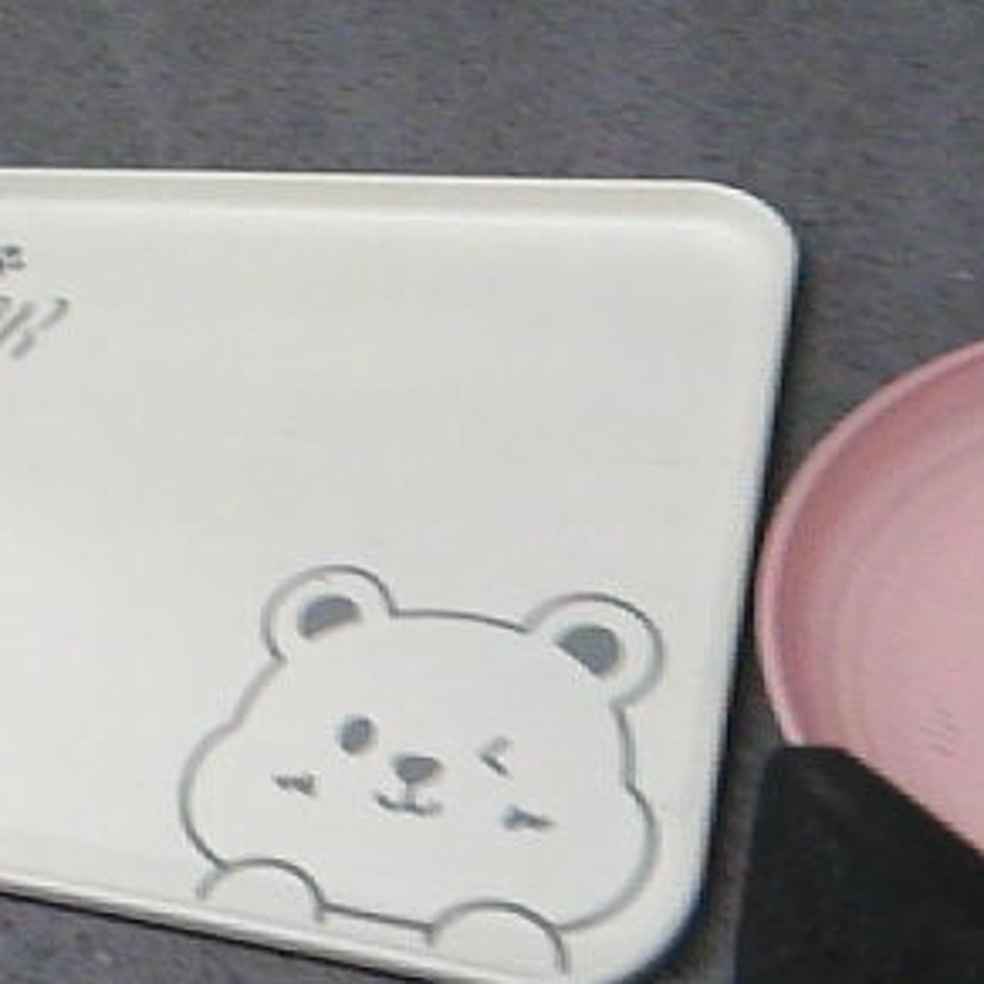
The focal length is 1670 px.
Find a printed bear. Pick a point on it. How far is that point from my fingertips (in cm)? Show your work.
Where the fingertips would meet: at (301, 856), depth ≈ 12.0 cm
Printed bear: at (420, 769), depth ≈ 39.2 cm
Ahead = object depth - fingertip depth = 39.2 - 12.0 = 27.2 cm
Right of the fingertips ≈ 2.8 cm
Down from the fingertips ≈ 4.8 cm
Distance = √(ahead² + right² + down²) = √(27.2² + 2.8² + 4.8²) = 27.8 cm
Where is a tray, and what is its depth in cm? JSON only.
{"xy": [241, 556], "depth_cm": 45.2}
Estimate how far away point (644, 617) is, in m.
0.408
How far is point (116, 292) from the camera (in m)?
0.546
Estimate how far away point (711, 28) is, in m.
0.579
